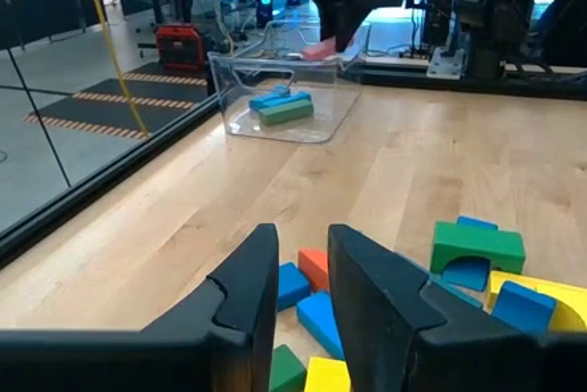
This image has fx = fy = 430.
If this photo were rotated 90 degrees clockwise, would the long blue block at (292, 285) end up below or above the green block at (461, 242)? -> above
If you reflected this image in a mirror held along its side edge, would the reflection show the long blue block at (292, 285) to the left or right of the green block at (461, 242)? -> right
